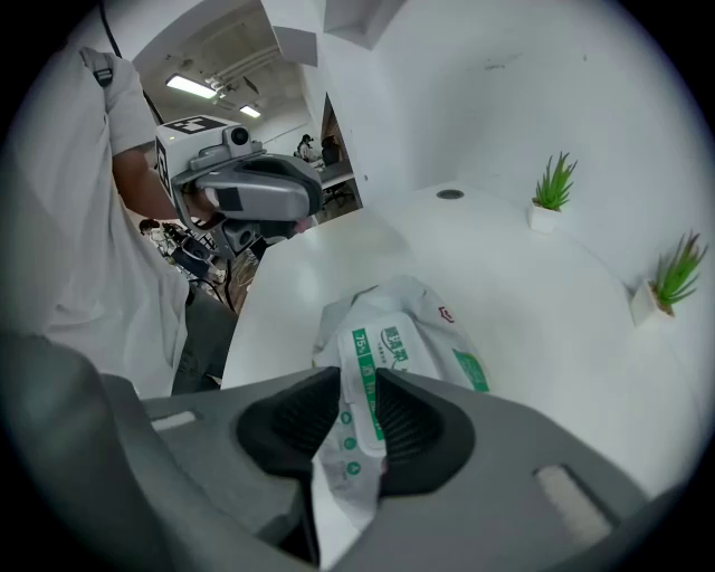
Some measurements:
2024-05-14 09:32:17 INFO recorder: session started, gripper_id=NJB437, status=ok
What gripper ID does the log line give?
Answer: The gripper ID in the log line is NJB437.
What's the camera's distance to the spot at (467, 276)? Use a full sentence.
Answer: From where the picture was taken, the spot at (467, 276) is about 197 millimeters away.
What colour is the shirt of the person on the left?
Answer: White
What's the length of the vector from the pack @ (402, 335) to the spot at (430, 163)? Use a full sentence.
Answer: The real-world distance between the pack @ (402, 335) and the spot at (430, 163) is approximately 658 millimeters.
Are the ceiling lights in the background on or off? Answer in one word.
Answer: On
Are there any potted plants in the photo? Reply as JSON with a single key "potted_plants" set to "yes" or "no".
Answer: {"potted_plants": "yes"}
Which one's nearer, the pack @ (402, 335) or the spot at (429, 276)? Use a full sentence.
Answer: Checking the pack @ (402, 335) against the spot at (429, 276), the one with less depth is the pack @ (402, 335).
